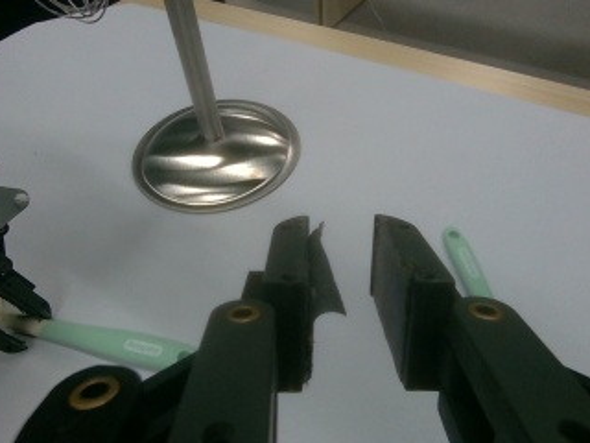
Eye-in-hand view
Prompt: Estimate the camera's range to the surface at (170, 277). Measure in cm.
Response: 28.2cm.

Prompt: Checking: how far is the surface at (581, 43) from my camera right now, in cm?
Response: 171.7cm.

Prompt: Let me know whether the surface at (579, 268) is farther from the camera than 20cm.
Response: Yes.

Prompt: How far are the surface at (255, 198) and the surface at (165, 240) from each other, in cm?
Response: 7.6cm.

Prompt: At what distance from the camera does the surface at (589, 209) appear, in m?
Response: 0.300m.

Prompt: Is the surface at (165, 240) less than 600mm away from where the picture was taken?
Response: Yes.

